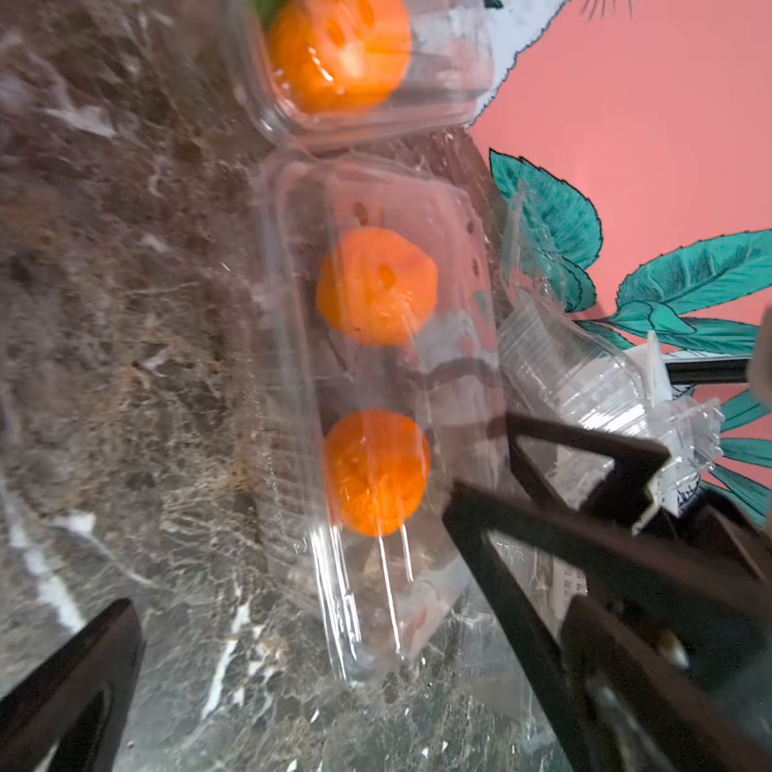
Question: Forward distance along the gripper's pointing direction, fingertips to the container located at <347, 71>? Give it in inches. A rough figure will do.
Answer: Approximately 6 inches.

